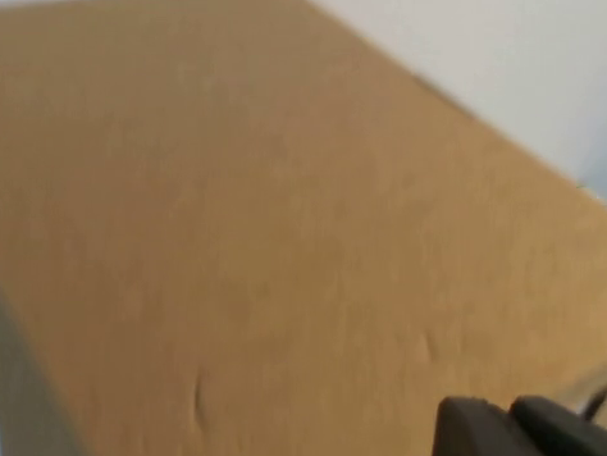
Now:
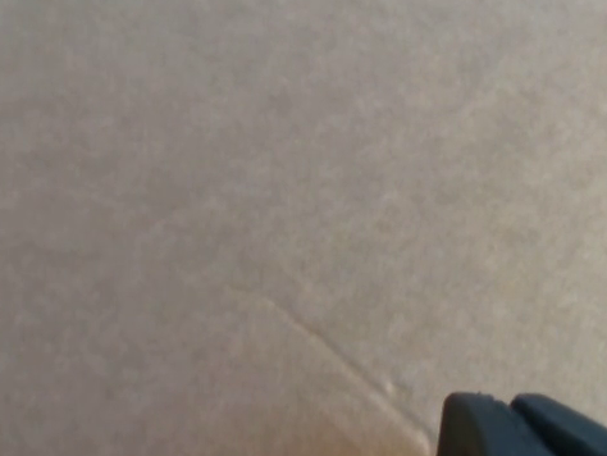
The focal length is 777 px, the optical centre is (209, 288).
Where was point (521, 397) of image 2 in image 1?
on the gripper
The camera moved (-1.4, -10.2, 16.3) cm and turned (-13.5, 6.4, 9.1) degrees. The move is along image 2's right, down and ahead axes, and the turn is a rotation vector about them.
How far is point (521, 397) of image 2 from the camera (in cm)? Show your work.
Same point in image 1: it moves with the camera, so can't triangulate
Depth ~ 11.7 cm
